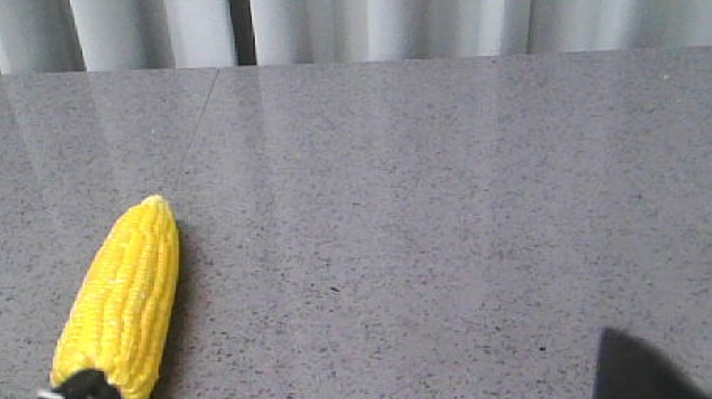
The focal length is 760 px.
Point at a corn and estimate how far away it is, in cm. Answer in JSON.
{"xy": [120, 315], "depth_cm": 37.8}
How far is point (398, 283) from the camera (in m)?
0.466
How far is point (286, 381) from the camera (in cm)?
40.1
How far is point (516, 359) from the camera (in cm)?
40.9
